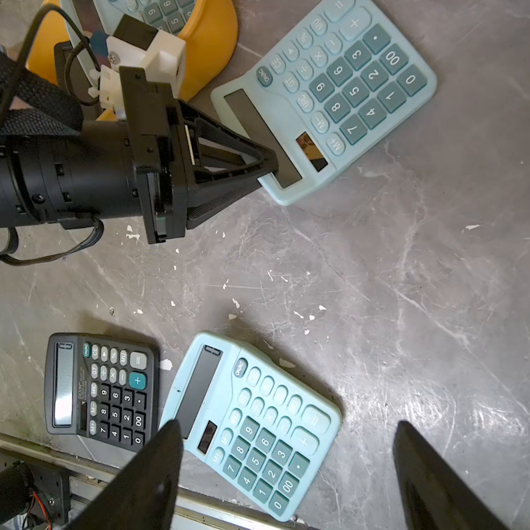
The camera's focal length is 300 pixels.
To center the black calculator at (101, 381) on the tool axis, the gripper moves 8.6 inches to the left and 7.6 inches down.
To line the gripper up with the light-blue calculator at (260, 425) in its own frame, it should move 0.7 inches to the left and 6.2 inches down.
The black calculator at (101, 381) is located 13.9 inches from the end effector's fingertips.
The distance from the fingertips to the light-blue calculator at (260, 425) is 7.8 inches.
